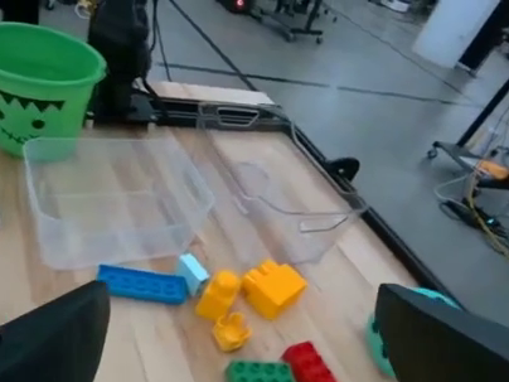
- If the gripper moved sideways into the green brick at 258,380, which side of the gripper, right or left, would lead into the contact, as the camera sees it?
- Right
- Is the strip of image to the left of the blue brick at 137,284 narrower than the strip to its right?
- Yes
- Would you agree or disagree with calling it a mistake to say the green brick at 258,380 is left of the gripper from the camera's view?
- Agree
